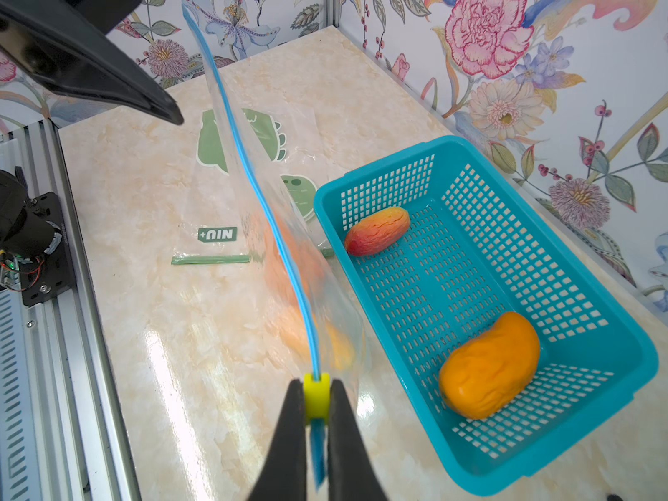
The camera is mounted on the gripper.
Prompt: Depth ordering question: the yellow slider at (x=317, y=396) in front of the spot at (x=185, y=85) relative to the camera?
(a) No
(b) Yes
Response: (b) Yes

Prompt: the spot at (x=296, y=385) further than 4.9 centimetres from cam
(a) Yes
(b) No
Response: (a) Yes

Prompt: For this image, is the spot at (x=380, y=365) less than 56 centimetres away from the camera?
(a) No
(b) Yes
Response: (b) Yes

